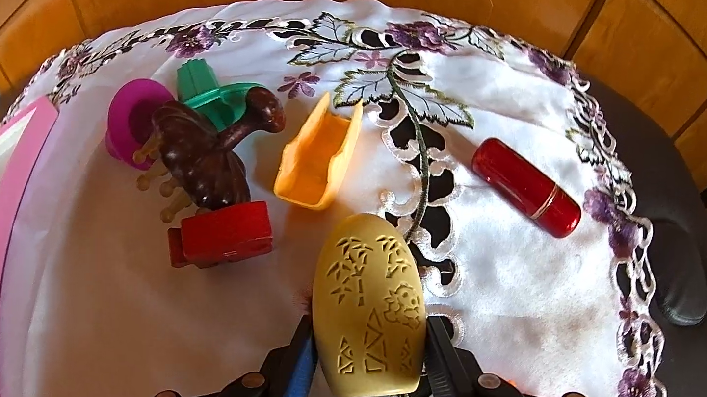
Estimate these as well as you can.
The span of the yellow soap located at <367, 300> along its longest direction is 6.9 centimeters.
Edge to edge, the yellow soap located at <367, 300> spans 4.0 centimeters.
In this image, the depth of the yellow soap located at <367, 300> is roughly 10.3 centimeters.
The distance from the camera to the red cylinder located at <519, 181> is 15.0 centimeters.
